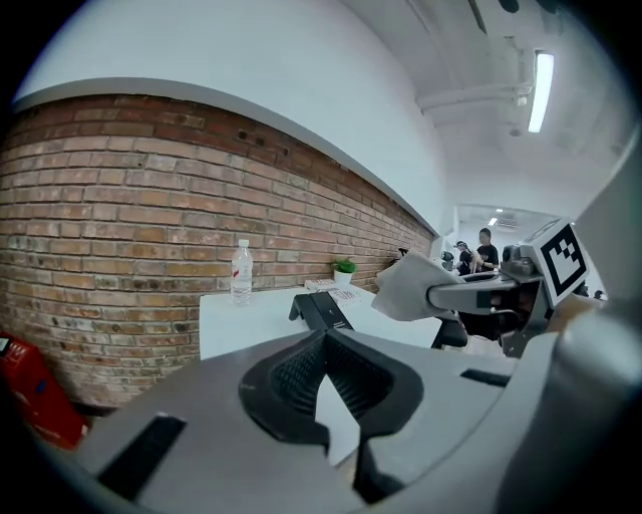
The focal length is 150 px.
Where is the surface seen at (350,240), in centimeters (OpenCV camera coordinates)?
(18.1, -10.3, 96.2)

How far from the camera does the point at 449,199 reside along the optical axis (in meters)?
2.419

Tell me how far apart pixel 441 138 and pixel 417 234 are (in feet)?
6.743

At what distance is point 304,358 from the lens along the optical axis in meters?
0.079

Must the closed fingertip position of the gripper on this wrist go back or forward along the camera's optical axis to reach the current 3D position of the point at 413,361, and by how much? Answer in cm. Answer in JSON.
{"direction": "back", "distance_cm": 5.0}

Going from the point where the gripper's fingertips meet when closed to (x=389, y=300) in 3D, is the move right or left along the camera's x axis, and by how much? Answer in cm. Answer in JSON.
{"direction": "right", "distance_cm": 9.1}

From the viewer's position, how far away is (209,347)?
263 mm

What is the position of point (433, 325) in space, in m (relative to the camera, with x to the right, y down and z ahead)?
(0.460, 0.287, 0.513)

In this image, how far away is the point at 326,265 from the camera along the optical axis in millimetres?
865

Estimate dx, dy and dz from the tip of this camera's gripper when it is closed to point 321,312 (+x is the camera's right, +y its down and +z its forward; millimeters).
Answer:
(-11, 100, 288)

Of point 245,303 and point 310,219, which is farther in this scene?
point 310,219

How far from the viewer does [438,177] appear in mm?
1869

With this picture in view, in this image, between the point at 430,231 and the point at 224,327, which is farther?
the point at 430,231

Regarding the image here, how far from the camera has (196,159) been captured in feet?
1.251

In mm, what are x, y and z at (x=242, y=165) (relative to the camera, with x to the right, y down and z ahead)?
(-307, -350, 490)

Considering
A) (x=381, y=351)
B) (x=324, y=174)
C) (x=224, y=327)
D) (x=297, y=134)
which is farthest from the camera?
(x=324, y=174)

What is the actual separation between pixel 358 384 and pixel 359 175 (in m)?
0.977

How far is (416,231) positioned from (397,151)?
1.203 meters

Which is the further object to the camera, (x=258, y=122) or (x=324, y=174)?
(x=324, y=174)

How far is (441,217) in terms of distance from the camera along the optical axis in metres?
2.341

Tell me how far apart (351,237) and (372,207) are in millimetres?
318

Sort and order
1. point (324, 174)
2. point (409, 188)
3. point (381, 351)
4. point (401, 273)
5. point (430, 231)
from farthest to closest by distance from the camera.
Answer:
point (430, 231)
point (409, 188)
point (324, 174)
point (401, 273)
point (381, 351)

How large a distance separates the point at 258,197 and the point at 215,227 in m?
0.203

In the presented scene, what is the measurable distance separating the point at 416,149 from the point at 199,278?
1953 millimetres

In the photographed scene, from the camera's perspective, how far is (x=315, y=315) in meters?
0.383

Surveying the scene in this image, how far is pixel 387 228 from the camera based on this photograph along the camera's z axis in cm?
125.3

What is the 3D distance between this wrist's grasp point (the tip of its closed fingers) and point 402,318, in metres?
0.148
